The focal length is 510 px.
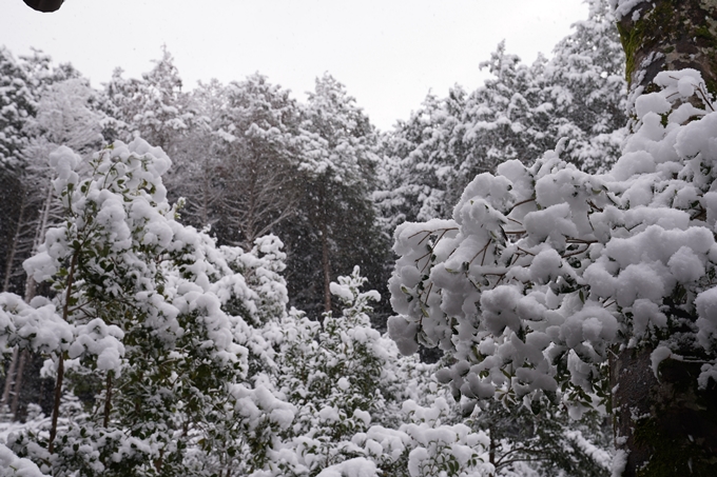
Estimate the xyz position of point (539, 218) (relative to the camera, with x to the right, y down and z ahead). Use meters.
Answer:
(0.48, -0.05, 1.35)

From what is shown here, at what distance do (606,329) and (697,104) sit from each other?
103 centimetres

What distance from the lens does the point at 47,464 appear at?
278 cm

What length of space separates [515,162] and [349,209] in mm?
15943

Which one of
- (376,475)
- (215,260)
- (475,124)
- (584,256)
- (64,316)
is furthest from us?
(475,124)

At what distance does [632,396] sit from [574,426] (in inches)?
331

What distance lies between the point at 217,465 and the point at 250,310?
1834 millimetres

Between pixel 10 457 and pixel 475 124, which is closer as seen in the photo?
pixel 10 457

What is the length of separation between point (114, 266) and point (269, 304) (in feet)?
19.0

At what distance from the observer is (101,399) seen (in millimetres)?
4055

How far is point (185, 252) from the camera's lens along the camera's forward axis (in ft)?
11.2

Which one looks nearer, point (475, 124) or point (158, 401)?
point (158, 401)

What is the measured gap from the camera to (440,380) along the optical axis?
1686 mm

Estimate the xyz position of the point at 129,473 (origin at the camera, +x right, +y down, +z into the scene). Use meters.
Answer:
(-1.31, 1.34, 2.93)

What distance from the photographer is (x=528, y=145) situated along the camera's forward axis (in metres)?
14.2

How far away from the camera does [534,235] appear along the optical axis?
4.46ft

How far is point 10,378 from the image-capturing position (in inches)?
547

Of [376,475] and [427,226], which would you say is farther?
[376,475]

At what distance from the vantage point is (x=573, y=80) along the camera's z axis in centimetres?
1461

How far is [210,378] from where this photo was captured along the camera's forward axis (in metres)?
3.29

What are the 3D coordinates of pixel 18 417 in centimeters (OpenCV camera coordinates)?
(-900, 474, 1360)

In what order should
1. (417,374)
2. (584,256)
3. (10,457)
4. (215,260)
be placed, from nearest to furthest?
(584,256), (10,457), (215,260), (417,374)

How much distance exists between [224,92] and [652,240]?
18.3 meters
